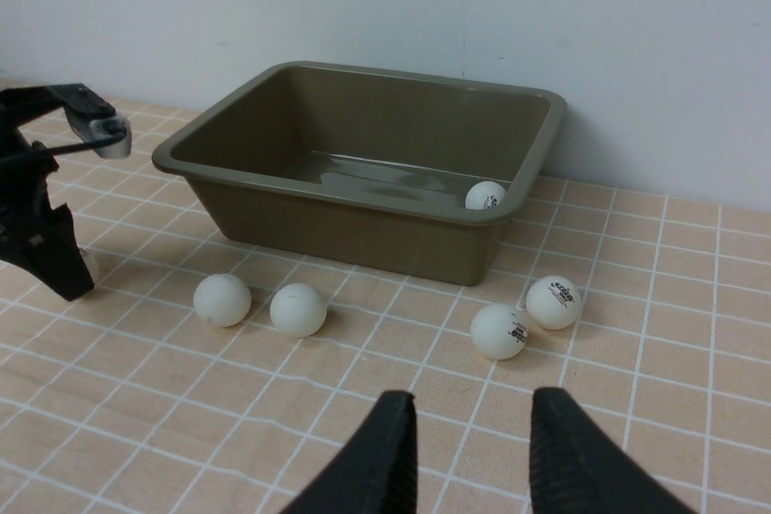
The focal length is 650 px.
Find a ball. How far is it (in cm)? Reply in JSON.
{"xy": [500, 323], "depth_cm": 44.4}
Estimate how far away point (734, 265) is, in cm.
54.3
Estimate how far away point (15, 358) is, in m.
0.485
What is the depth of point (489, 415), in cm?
42.4
